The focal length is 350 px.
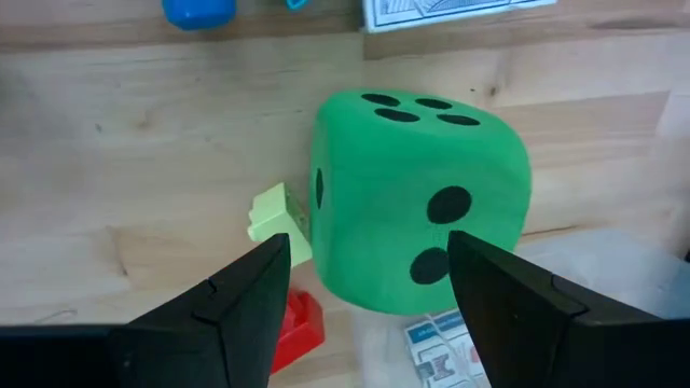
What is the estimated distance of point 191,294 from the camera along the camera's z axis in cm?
6.7

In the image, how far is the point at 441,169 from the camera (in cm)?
11.8

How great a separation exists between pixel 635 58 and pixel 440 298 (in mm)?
184

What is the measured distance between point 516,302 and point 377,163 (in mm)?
59

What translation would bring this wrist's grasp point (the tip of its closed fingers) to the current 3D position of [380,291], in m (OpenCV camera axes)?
(0.004, 0.020, 0.028)

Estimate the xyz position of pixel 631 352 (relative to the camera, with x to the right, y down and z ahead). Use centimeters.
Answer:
(4.1, 2.3, 4.9)

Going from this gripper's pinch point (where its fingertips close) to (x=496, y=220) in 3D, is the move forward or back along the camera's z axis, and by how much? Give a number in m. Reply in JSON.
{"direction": "forward", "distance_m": 0.022}

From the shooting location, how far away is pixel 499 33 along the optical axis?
0.179 m

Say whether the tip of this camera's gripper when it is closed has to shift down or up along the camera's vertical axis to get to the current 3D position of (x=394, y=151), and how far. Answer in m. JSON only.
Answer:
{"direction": "up", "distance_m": 0.032}

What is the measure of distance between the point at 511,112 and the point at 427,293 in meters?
0.122

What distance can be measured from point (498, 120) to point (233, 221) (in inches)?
5.71

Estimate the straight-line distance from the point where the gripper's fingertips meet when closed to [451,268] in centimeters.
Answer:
2.4

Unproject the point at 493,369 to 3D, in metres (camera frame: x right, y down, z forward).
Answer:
(0.036, 0.043, 0.084)

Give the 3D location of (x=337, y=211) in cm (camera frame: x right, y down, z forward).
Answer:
(-0.2, 0.7, 12.3)

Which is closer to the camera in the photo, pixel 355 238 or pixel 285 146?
pixel 355 238

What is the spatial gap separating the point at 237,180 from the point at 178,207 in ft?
0.117

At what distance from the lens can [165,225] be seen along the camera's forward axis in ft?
0.632

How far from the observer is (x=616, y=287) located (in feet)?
0.976

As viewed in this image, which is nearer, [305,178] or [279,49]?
[279,49]

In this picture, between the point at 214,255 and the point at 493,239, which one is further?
the point at 214,255

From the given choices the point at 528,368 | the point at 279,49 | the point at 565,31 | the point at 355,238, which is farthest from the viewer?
the point at 565,31

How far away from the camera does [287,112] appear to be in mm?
177

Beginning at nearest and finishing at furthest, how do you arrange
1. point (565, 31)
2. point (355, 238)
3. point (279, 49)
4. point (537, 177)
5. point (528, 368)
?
1. point (528, 368)
2. point (355, 238)
3. point (279, 49)
4. point (565, 31)
5. point (537, 177)

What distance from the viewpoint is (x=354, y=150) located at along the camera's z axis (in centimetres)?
12.0

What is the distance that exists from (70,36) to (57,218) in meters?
0.092

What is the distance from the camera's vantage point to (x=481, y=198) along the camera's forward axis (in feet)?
0.411

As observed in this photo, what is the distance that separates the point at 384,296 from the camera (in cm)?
13.9
